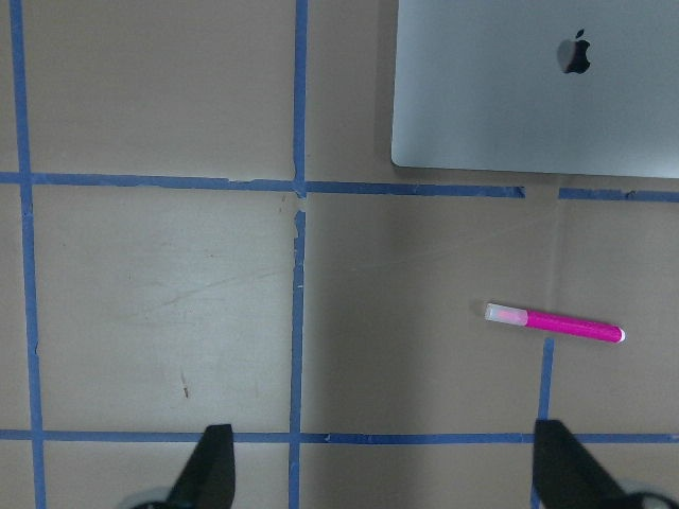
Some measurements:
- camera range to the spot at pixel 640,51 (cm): 42.9
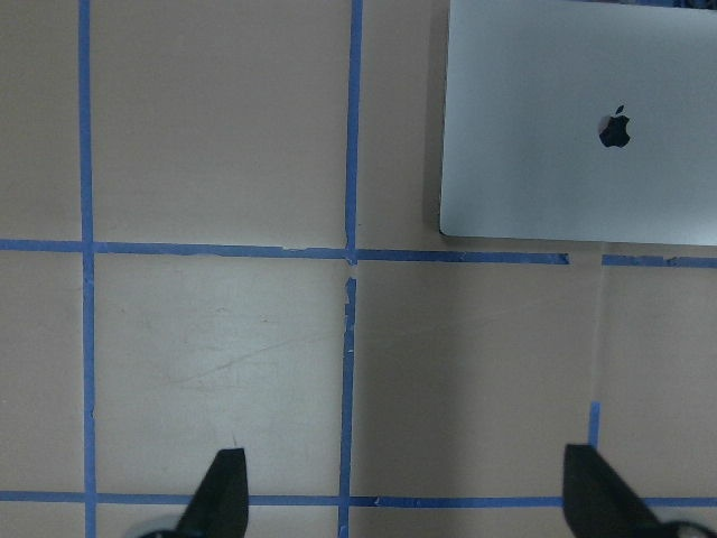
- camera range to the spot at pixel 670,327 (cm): 50.0
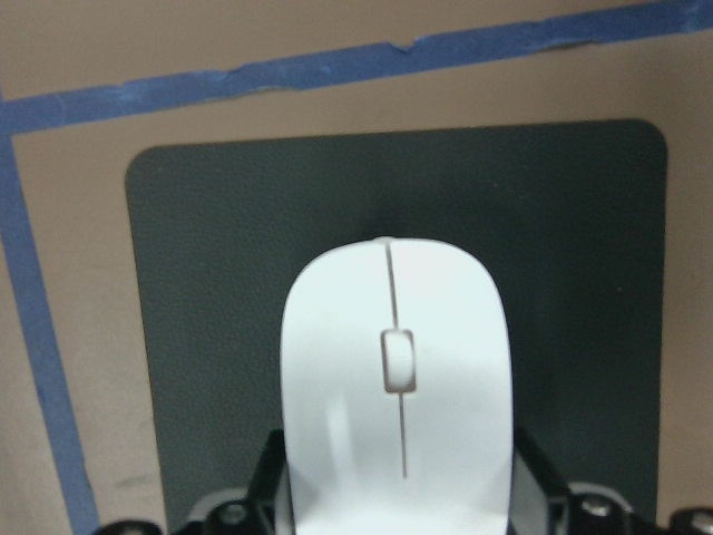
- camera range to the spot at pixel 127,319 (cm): 16.3
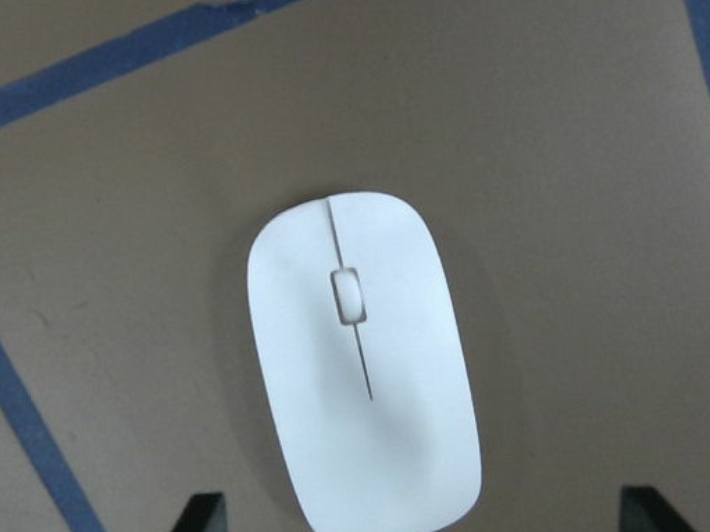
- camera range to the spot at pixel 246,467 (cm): 21.3
